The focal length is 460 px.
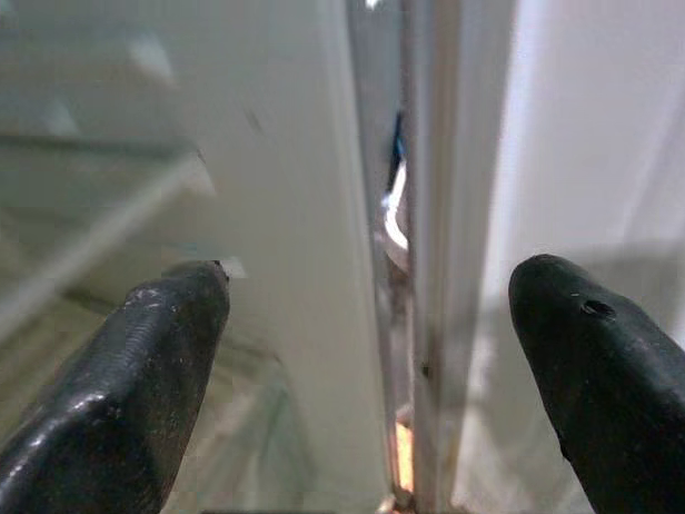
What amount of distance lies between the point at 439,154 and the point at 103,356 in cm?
14.3

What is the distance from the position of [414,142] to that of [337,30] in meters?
0.049

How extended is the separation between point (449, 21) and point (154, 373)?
13.3cm

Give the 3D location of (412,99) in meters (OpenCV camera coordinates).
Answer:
(0.025, -0.057, 0.164)

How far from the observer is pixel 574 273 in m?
0.087

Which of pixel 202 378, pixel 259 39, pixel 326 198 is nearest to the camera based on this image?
pixel 202 378

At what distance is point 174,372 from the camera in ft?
0.236

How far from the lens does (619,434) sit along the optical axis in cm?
6.5

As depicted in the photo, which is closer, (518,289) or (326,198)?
(518,289)

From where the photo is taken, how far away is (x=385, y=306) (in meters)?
0.250

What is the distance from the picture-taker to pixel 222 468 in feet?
0.973

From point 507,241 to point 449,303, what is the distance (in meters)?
0.050

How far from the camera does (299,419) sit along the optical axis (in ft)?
1.216

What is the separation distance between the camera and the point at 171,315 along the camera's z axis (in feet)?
0.239

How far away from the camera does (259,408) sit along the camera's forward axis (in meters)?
0.328

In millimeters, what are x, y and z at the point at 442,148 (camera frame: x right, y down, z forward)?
(38, -41, 174)

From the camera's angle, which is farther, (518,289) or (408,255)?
(408,255)

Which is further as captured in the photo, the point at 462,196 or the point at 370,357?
the point at 370,357

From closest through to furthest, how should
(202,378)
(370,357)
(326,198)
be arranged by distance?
(202,378) < (326,198) < (370,357)

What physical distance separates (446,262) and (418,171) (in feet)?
0.157

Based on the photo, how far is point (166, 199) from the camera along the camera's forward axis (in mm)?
236

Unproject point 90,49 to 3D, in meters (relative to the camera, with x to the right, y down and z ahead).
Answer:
(-0.106, -0.087, 0.189)

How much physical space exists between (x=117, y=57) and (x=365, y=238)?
0.132 meters
